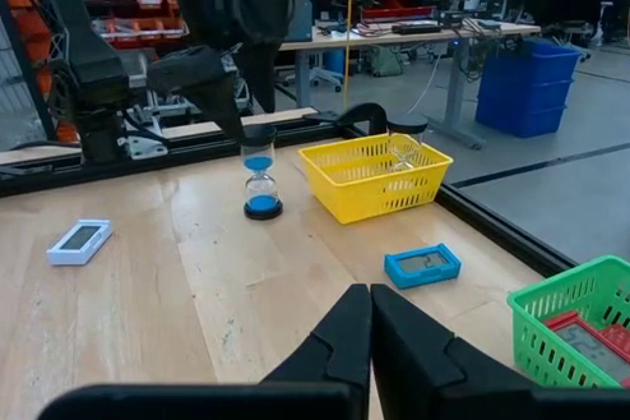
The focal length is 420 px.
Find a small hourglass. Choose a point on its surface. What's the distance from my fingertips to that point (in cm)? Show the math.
Where the fingertips would meet: at (369, 298), depth ≈ 10.9 cm
Small hourglass: at (406, 125), depth ≈ 45.2 cm
Ahead = object depth - fingertip depth = 45.2 - 10.9 = 34.3 cm
Right of the fingertips ≈ 7.4 cm
Down from the fingertips ≈ -13.0 cm
Total distance = √(ahead² + right² + down²) = √(34.3² + 7.4² + (-13.0)²) = 37.4 cm
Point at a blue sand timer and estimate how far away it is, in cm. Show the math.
Pixel: (264, 206)
Opposite edges: (259, 125), (263, 219)
Apparent size = √((263 - 259)² + (219 - 125)²) = 94 px
True size ≈ 10.5 cm
Depth = focal length × true size / apparent size = 420 × 10.5 / 94 = 46.9 cm
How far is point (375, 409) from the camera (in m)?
0.276
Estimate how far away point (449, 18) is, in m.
2.416
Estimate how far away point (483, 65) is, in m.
2.878
